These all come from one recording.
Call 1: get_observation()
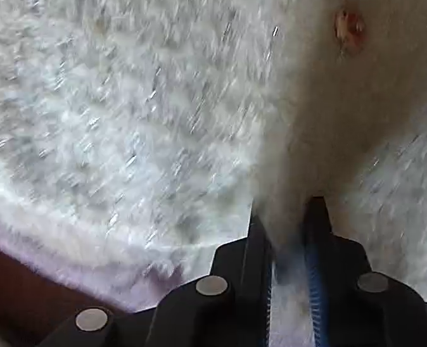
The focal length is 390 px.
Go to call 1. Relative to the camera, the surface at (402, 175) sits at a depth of 0.125m.
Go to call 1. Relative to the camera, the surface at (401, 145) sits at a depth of 0.121m.
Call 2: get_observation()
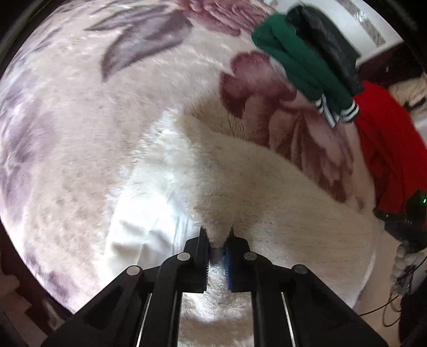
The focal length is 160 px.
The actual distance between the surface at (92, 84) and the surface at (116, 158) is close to 0.107m.
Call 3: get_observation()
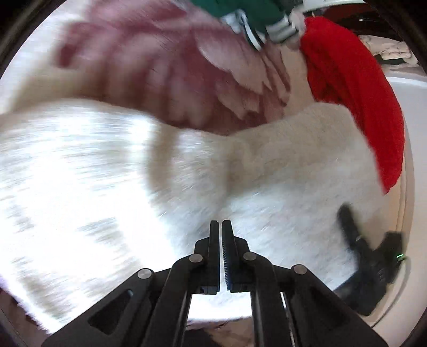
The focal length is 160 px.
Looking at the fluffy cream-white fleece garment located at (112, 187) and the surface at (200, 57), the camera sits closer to the fluffy cream-white fleece garment located at (112, 187).
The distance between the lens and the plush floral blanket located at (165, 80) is 0.145m.
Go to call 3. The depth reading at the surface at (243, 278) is 0.066m.
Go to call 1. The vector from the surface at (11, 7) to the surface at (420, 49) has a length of 0.138m.
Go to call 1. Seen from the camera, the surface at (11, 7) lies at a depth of 0.112m.
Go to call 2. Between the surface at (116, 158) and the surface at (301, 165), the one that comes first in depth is the surface at (116, 158).
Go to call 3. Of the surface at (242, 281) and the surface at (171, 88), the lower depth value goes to the surface at (242, 281).
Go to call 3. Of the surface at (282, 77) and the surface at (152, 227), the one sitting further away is the surface at (282, 77).
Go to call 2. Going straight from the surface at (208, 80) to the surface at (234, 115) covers 0.060m.
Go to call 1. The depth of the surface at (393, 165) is 0.124m.
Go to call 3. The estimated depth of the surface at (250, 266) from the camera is 0.068m.
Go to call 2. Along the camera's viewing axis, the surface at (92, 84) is 0.128m out.
